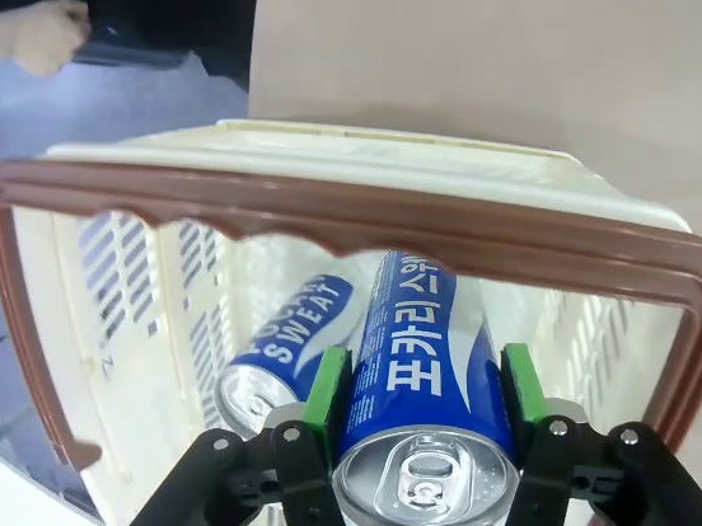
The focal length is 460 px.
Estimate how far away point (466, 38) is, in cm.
26.6
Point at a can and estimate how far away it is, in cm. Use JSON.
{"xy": [425, 445], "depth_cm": 10.4}
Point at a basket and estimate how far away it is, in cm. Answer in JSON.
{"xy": [149, 250], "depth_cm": 23.2}
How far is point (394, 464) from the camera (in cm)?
10.5
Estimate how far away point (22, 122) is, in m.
1.360
